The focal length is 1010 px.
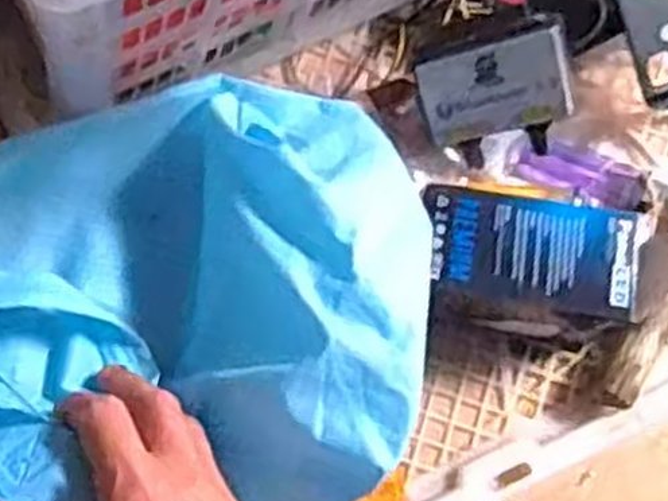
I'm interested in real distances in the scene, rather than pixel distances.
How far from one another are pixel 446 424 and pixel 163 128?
0.222 m

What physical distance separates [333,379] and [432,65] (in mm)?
197

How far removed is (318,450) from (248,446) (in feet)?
0.134

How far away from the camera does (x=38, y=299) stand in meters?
0.483

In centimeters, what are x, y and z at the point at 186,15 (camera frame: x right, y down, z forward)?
(-7.0, -11.1, 48.0)

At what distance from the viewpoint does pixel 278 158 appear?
1.614 ft

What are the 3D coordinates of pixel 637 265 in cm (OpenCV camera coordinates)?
(15.3, 0.9, 55.2)

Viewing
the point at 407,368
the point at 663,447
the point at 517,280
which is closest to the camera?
the point at 407,368

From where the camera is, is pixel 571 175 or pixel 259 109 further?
pixel 571 175

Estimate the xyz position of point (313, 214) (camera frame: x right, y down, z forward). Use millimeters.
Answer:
(-11, -17, 481)

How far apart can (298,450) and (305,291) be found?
0.245ft

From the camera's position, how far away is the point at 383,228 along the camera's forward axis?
0.491 metres

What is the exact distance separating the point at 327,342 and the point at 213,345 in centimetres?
7.1

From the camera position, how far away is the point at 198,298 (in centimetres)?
51.4

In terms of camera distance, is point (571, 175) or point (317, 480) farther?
point (571, 175)

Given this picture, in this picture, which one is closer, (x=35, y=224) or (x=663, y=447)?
(x=35, y=224)

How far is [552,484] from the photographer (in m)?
0.563

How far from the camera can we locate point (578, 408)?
1.887 feet

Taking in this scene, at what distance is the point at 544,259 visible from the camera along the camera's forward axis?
533mm

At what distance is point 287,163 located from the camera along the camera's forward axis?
0.489 m

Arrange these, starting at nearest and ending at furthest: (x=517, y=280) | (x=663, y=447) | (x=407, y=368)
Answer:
(x=407, y=368) → (x=517, y=280) → (x=663, y=447)

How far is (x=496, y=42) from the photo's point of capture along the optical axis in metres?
0.556

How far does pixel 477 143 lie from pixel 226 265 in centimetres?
17.5
